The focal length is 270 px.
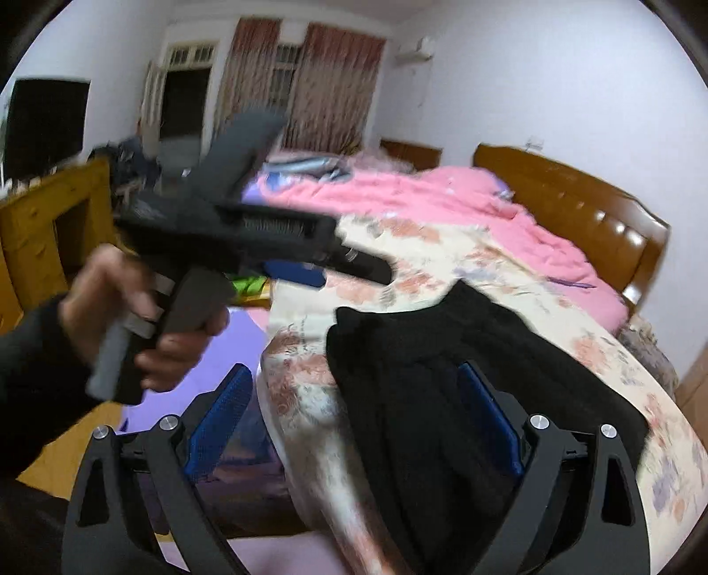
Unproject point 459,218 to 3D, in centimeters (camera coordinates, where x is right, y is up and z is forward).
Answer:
(41.9, 30.7, 102.8)

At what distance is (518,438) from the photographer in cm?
6.2

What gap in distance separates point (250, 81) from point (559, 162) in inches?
159.26

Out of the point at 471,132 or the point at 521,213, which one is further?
the point at 471,132

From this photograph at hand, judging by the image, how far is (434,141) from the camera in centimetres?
269.0

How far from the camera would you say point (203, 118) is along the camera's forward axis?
305.3cm

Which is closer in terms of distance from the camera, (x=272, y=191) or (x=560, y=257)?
(x=272, y=191)

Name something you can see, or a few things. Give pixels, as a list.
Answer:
- pink duvet (421, 198)

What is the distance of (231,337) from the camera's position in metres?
0.375

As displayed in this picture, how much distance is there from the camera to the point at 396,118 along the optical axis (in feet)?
10.752

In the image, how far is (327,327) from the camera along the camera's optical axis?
11.79 inches

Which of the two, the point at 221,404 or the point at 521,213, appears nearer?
the point at 221,404

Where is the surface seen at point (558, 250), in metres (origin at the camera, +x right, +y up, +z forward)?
(1.092, 0.234, 1.161)

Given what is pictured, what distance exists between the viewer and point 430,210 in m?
1.019

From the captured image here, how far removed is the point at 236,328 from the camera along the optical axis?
393mm

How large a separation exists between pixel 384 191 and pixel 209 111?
371.5 centimetres

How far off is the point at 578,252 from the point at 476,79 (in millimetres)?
2133

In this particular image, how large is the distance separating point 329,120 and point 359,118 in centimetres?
51.4
